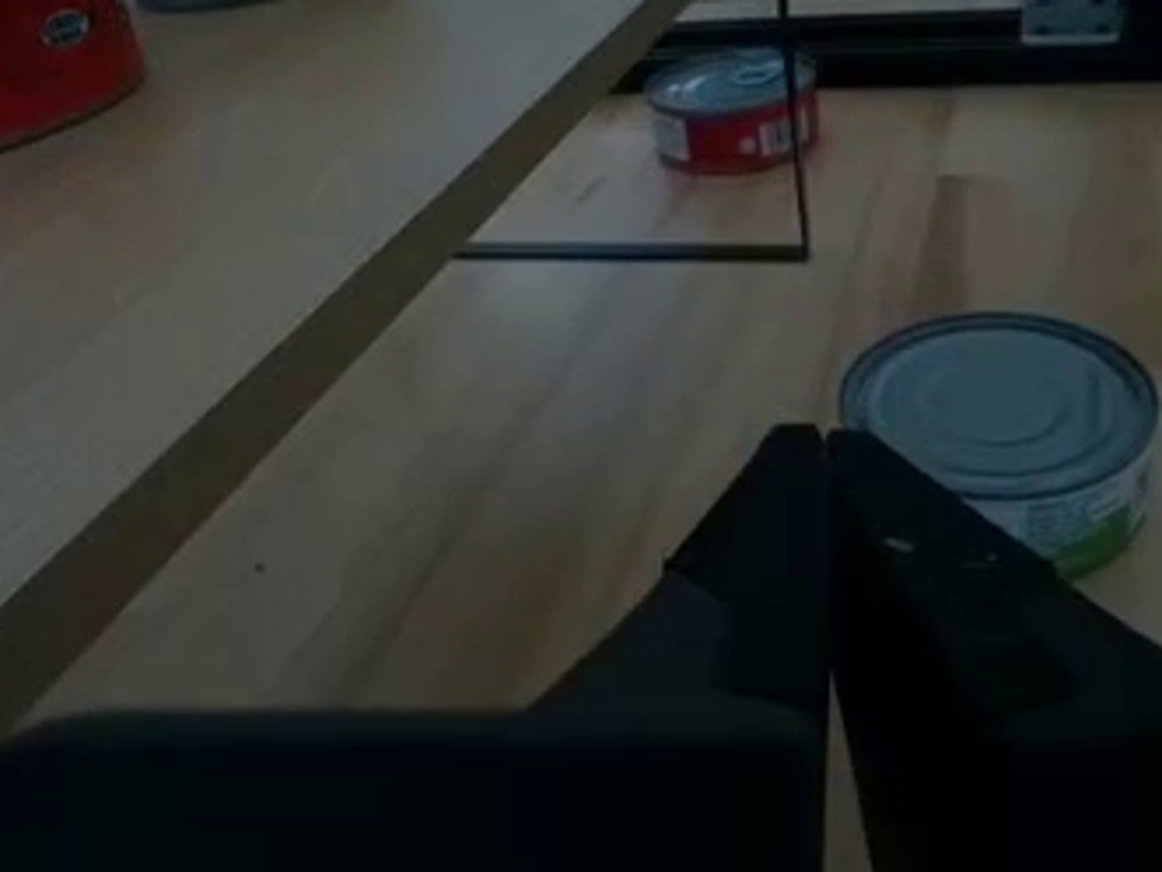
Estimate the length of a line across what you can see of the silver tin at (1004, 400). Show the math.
Physical size ≈ 8.3 cm
Opposite edges: (904, 330), (1145, 499)
Size in pixels = √((1145 - 904)² + (499 - 330)²) = 294 px
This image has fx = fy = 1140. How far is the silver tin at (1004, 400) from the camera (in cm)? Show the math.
Distance from the camera = focal length · physical size / size in pixels = 1140 · 8.3 / 294 = 32.2 cm
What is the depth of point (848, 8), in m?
0.727
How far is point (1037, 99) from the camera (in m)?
0.575
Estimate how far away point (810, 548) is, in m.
0.078
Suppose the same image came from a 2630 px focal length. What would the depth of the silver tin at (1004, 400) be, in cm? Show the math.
Distance from the camera = focal length · physical size / size in pixels = 2630 · 8.3 / 294 = 74.2 cm
